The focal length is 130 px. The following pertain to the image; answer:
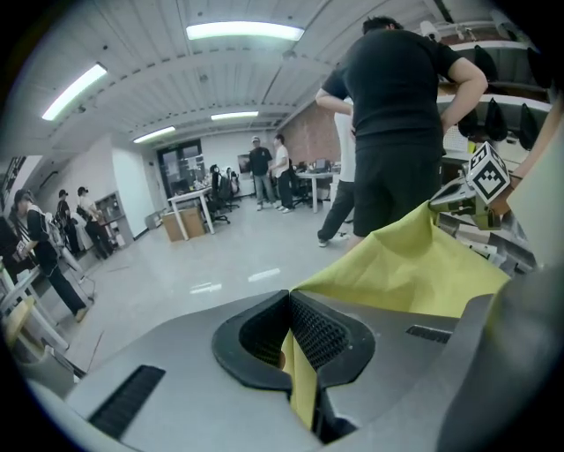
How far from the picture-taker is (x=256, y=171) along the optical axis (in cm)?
283.8

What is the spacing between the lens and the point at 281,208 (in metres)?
2.90

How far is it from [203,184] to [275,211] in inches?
74.66

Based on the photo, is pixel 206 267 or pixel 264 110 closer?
pixel 206 267

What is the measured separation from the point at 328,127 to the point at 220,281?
3.28 metres

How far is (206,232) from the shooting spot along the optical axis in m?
2.19

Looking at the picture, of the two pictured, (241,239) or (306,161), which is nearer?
(241,239)

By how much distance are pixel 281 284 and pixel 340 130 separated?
1.34 meters

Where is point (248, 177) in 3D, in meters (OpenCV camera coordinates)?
(-1.311, -1.713, 4.590)

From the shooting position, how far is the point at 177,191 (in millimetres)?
1912

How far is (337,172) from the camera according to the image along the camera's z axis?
2.40 metres

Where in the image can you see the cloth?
(414,265)

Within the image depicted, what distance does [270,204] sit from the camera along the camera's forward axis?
3.54 m

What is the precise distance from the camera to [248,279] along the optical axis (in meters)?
1.14

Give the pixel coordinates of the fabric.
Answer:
(305,388)

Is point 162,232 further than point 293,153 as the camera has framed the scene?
No

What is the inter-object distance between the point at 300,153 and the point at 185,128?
3543 mm

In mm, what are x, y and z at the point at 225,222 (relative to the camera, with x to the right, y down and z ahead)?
(-1216, -46, 2566)

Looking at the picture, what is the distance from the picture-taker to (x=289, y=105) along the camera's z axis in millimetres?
3140
